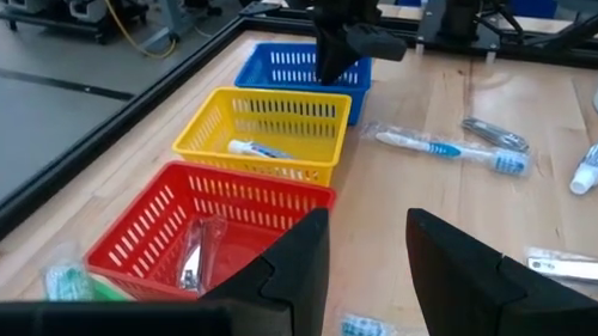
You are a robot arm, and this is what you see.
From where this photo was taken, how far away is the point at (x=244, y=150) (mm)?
401 mm
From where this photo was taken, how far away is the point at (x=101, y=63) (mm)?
2549 mm
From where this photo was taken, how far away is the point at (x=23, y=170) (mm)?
1803 mm
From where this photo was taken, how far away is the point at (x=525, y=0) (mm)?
2043 mm
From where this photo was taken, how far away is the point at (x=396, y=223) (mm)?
345 mm
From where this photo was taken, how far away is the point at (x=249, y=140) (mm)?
451 mm
